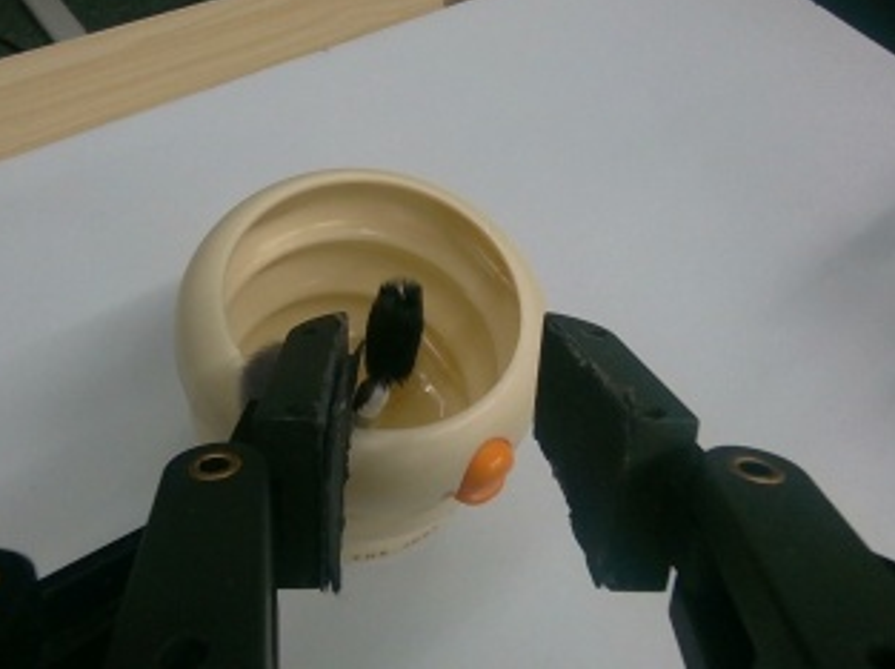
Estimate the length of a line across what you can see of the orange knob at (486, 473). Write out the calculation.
Real span ≈ 1.8 cm
Opposite edges: (472, 503), (504, 439)
Span in the image = √((504 − 472)² + (503 − 439)²) = 72 px
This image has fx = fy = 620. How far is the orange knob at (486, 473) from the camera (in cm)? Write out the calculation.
Depth = focal length × real span / span in the image = 620 × 1.8 / 72 = 15.5 cm
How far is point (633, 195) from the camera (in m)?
0.343
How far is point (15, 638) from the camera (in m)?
0.053
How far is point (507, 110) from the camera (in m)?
0.363
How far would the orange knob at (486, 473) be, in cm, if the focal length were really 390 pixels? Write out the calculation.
Depth = focal length × real span / span in the image = 390 × 1.8 / 72 = 9.8 cm
